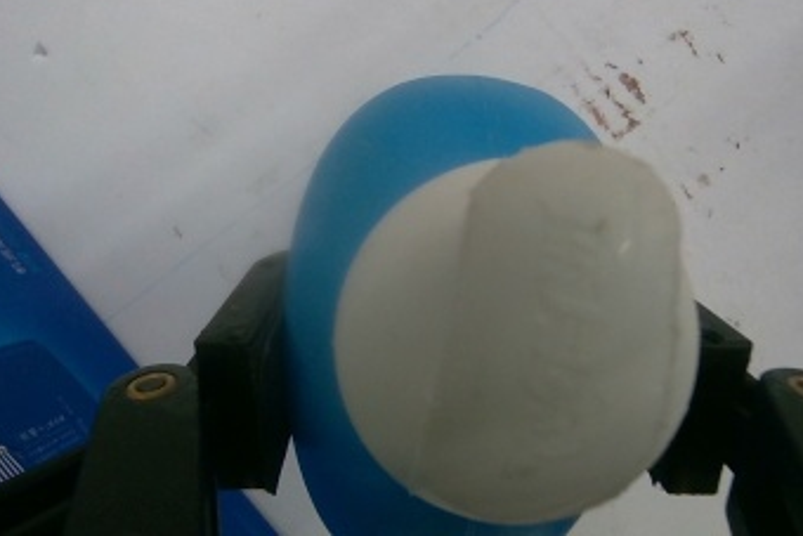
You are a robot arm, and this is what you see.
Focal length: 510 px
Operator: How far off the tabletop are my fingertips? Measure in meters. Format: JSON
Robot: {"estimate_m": 0.119}
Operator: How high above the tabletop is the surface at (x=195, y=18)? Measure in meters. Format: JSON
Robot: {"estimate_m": 0.000}
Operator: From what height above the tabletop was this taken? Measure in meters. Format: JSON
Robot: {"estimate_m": 0.232}
